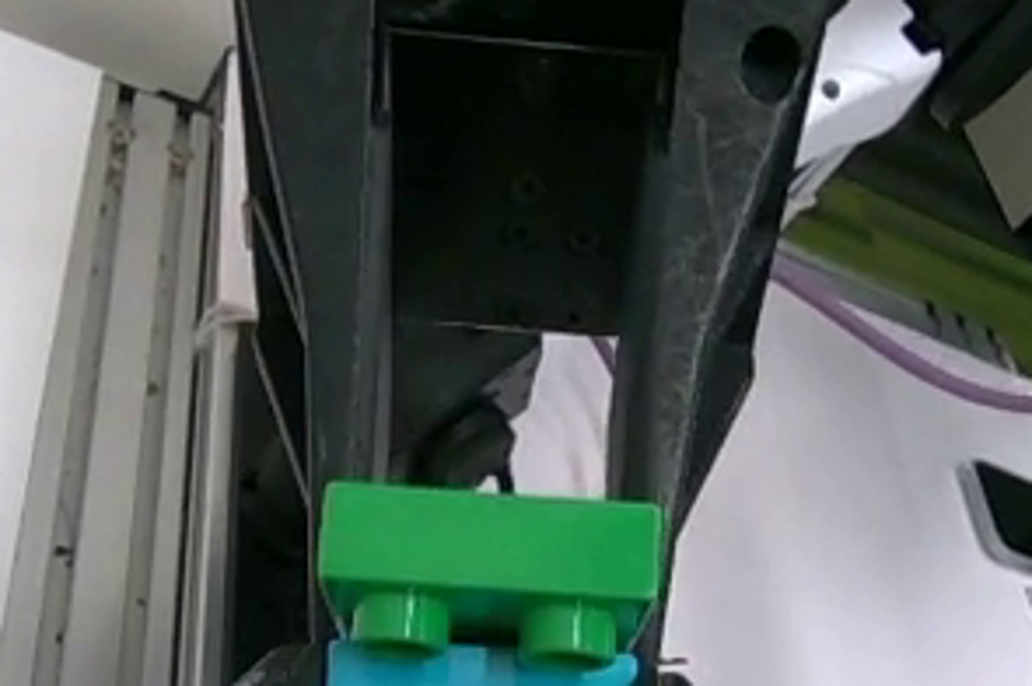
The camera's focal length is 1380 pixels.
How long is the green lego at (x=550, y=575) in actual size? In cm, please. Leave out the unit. 3.2
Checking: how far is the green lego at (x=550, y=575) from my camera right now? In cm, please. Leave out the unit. 12.8
